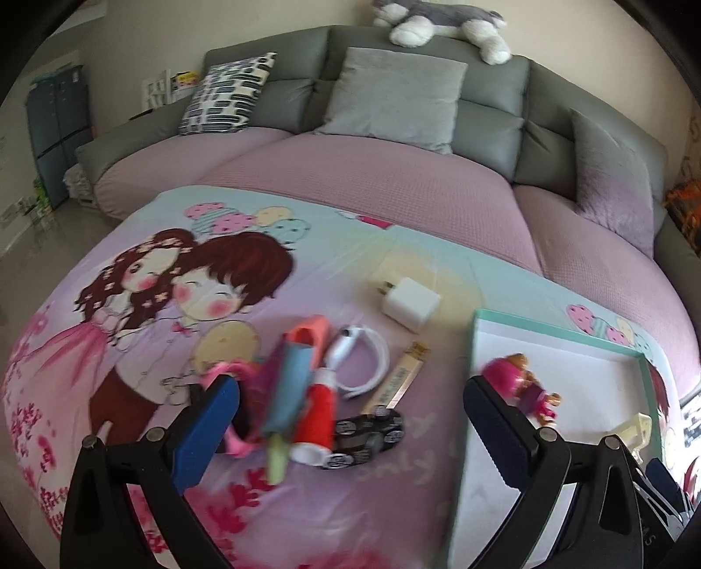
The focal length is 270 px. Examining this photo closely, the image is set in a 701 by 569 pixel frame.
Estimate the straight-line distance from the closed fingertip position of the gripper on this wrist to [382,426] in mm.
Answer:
62

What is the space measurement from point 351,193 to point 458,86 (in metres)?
0.616

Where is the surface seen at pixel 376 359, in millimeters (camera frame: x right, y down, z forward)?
(24, 50, 228)

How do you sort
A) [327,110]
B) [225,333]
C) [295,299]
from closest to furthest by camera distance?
[225,333]
[295,299]
[327,110]

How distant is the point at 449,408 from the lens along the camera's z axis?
0.200 m

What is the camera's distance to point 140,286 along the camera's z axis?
0.260 meters

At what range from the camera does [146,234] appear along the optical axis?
0.325 meters

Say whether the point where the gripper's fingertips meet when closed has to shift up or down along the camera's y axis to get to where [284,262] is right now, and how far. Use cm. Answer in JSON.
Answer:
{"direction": "up", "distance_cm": 7.9}

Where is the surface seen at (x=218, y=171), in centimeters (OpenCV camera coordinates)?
(-30.9, -30.9, 53.1)

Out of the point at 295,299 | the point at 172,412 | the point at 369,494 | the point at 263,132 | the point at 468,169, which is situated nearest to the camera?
the point at 369,494

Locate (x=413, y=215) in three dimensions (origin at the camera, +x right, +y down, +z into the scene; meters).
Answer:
(0.104, -0.139, 0.411)

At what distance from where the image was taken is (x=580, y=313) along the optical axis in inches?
10.81

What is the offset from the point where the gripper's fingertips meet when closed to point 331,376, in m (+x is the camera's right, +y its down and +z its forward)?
(-0.013, 0.018, 0.055)

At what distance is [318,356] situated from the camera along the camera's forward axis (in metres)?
0.188

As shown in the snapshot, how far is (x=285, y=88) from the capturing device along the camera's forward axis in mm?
797

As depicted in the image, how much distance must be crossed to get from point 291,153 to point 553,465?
0.699 m

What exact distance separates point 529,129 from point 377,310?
917 millimetres

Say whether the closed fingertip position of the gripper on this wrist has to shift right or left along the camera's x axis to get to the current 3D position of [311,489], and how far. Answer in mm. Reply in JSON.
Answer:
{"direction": "left", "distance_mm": 26}

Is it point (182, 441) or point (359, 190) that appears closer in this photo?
point (182, 441)

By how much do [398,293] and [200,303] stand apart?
0.204m

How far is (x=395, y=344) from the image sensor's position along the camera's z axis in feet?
0.784

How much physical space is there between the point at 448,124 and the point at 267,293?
2.387 ft

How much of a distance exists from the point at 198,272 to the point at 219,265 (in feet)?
0.089

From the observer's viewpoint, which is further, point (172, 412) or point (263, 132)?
point (263, 132)

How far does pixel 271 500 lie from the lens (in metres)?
0.145

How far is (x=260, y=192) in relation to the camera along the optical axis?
0.443 m
